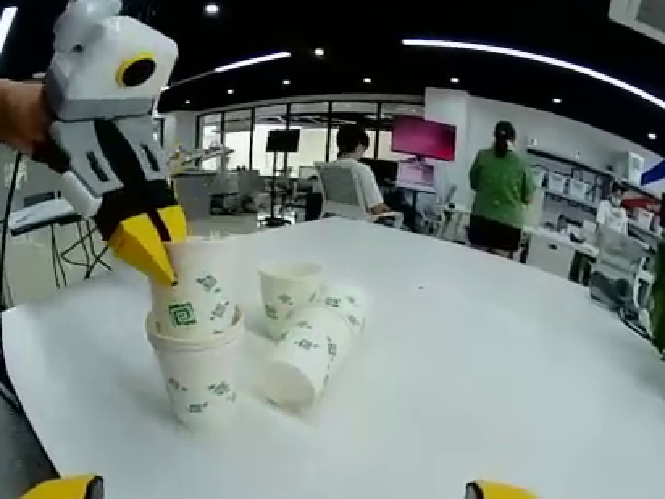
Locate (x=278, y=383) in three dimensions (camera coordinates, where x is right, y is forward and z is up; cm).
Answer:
(-4.4, 26.6, -11.2)

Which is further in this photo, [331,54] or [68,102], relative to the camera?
[331,54]

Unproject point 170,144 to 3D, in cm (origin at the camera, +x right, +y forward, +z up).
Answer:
(-264.7, 515.2, 191.8)

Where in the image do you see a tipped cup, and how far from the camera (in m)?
[307,359], 0.268 m

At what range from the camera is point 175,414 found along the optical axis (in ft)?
0.772

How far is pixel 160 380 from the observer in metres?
0.285

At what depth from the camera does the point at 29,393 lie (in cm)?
21.7

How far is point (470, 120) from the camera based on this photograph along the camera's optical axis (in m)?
4.719

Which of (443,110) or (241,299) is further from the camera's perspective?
(443,110)

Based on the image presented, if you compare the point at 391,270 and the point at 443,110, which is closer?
the point at 391,270

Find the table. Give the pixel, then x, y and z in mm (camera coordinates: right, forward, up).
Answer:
(443, 391), at (123, 327, -145)

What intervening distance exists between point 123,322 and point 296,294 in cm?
24.6

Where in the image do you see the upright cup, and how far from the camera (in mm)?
[197, 370], 213 mm

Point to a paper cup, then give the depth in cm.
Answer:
(189, 302), 20.0 cm

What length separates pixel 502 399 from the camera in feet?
1.046

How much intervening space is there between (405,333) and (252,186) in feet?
17.009

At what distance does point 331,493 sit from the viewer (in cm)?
19.1

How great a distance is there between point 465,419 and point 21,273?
2.096 metres

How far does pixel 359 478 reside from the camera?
207 millimetres

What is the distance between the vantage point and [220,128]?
5.519m

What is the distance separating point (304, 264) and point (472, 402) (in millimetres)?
254
